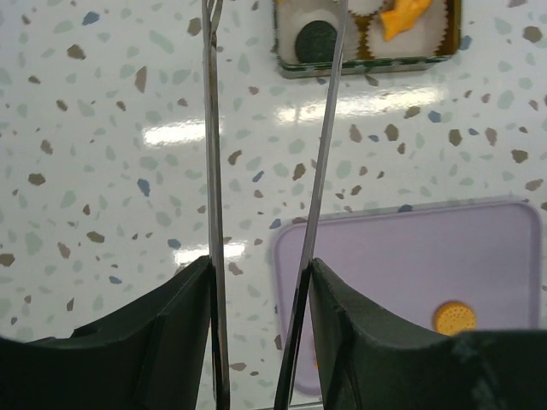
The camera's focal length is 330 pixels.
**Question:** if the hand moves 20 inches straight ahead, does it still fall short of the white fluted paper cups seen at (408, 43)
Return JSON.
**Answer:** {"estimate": false}

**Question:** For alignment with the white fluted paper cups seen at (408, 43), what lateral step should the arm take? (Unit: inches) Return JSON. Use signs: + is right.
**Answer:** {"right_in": 5.7}

